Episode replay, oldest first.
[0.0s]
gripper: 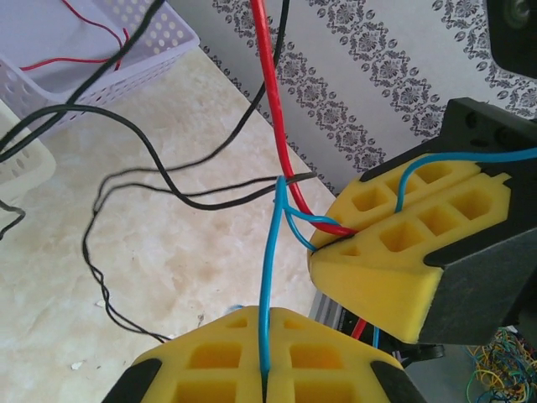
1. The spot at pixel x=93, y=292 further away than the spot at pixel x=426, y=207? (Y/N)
Y
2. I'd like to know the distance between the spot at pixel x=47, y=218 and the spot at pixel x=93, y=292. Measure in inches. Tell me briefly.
Roughly 3.1 inches.
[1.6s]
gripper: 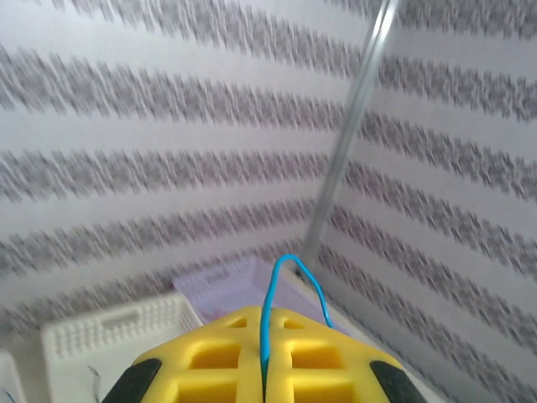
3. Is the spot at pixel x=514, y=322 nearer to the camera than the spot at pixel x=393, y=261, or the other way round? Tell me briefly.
The spot at pixel x=514, y=322, I think.
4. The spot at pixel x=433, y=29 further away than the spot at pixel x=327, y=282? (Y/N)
N
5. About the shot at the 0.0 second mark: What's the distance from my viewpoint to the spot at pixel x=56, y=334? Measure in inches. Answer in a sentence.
That's 10.2 inches.
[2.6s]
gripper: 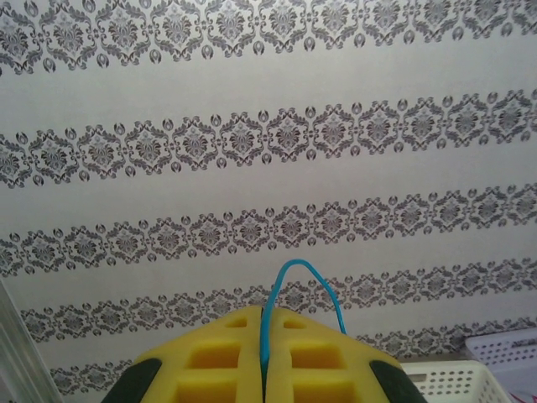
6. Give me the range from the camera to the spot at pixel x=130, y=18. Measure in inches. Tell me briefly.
Approximately 14.1 inches.
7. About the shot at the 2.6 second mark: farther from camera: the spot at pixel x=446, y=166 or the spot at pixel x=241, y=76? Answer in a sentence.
That's the spot at pixel x=446, y=166.
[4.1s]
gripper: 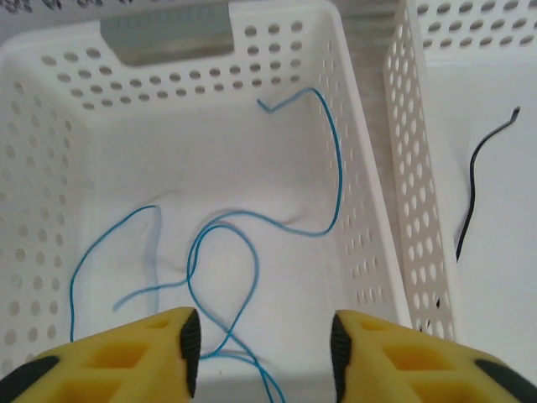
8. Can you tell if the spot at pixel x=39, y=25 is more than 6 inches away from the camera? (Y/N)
Y
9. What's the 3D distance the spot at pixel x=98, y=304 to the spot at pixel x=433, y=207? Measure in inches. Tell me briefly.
roughly 8.7 inches
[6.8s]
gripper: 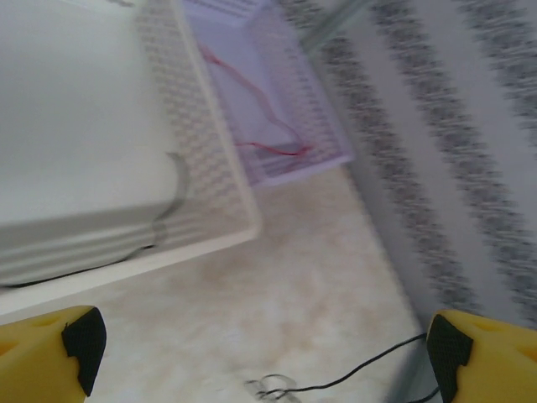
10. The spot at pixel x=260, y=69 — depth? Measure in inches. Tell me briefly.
Estimated at 24.1 inches.
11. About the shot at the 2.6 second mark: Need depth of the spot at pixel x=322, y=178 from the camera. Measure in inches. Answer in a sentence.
I'd estimate 17.9 inches.
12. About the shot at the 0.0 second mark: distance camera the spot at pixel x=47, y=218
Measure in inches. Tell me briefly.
11.6 inches.
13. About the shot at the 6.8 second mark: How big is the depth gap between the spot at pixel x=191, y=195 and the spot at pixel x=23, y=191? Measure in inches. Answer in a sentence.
The spot at pixel x=191, y=195 is 4.7 inches farther back.
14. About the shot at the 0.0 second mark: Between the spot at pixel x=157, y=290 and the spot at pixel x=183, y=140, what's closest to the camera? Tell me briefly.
the spot at pixel x=157, y=290
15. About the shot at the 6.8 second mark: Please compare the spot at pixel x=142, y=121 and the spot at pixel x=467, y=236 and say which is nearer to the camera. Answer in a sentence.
Pretty sure it's the spot at pixel x=142, y=121.
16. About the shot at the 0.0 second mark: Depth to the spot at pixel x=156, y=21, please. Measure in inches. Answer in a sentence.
I'd estimate 17.5 inches.
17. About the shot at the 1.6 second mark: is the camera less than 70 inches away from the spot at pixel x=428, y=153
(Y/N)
Y
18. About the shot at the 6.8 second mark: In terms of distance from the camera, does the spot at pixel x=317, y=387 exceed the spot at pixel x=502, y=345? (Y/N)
Y
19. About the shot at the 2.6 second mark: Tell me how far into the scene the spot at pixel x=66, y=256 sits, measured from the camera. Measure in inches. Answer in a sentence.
I'd say 18.8 inches.
